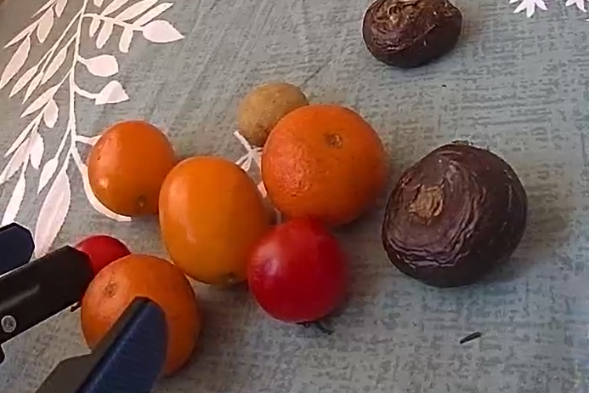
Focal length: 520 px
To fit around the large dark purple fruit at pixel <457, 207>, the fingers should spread 4.0 cm.
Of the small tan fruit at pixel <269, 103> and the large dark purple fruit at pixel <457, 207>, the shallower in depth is the large dark purple fruit.
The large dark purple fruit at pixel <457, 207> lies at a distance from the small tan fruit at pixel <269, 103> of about 8.7 cm.
